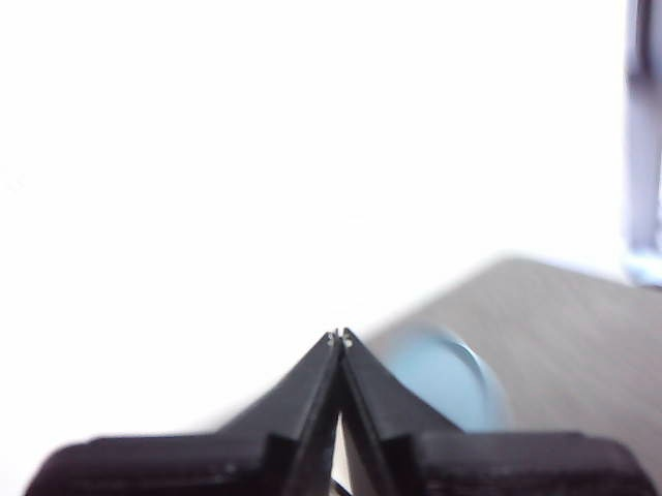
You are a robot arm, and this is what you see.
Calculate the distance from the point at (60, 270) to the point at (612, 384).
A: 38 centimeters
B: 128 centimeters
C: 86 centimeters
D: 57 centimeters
C
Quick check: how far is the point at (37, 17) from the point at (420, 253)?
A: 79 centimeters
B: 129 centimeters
A
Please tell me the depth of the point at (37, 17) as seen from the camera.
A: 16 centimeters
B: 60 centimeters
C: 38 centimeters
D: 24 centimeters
B
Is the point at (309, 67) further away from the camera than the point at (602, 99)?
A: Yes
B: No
B
